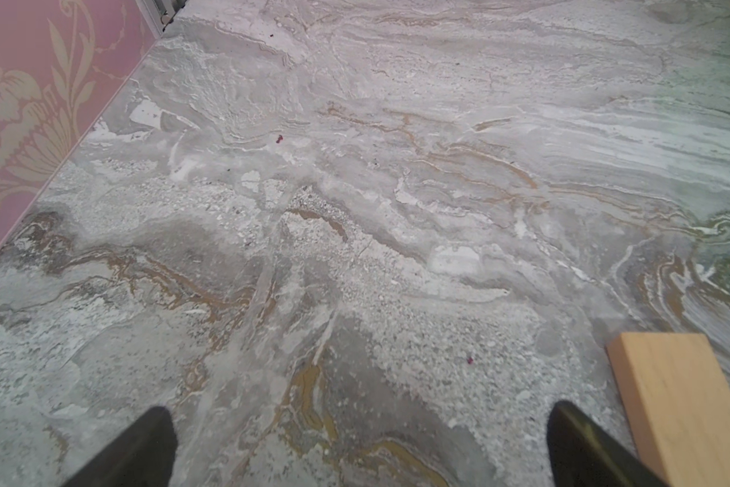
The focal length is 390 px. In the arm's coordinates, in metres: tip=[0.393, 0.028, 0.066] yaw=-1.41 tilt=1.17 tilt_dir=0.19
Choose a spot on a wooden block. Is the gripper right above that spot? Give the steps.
Wooden block: pixel (692, 434)
Going straight down, the gripper lands at: (373, 461)
Gap right in the picture ≈ 0.101 m
Gap up in the picture ≈ 0.003 m
Picture right, in the arm's axes = (cos(yaw), sin(yaw)) = (cos(-1.41), sin(-1.41)) = (0.160, -0.987)
Picture up, in the arm's axes = (-sin(yaw), cos(yaw)) = (0.987, 0.160)
Move = gap right × picture right + gap up × picture up = 0.101 × (0.160, -0.987) + 0.003 × (0.987, 0.160) = (0.019, -0.099) m
New position = tip + move = (0.393, 0.028) + (0.019, -0.099) = (0.412, -0.071) m
Distance to move = √(0.019² + (-0.099)²) = 0.101 m
Lined up (within 0.02 m)? 0.101 ≥ 0.02, so no
